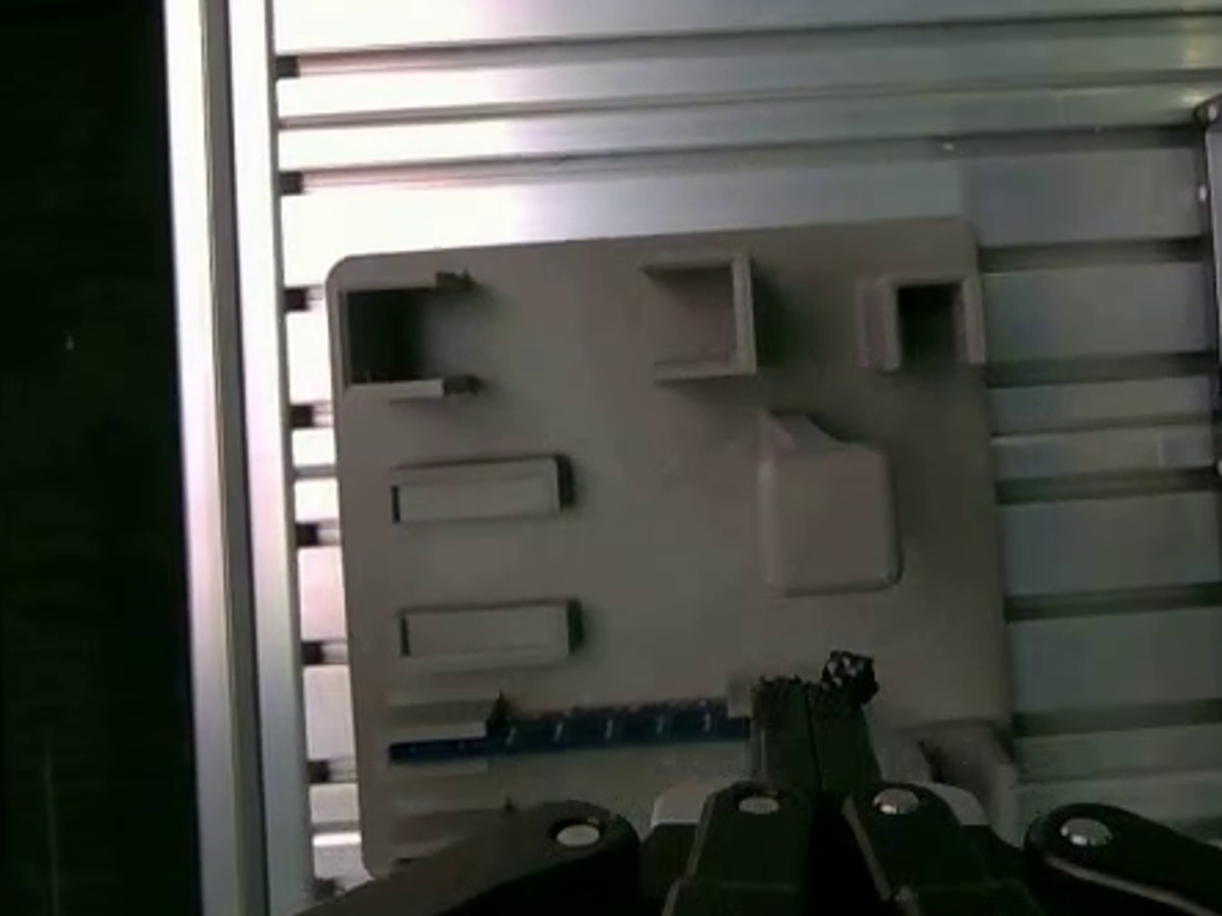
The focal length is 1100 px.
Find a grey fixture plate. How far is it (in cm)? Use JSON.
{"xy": [663, 453], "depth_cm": 36.3}
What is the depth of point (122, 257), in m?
1.187
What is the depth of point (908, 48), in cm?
37.6
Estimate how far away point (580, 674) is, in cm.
36.1
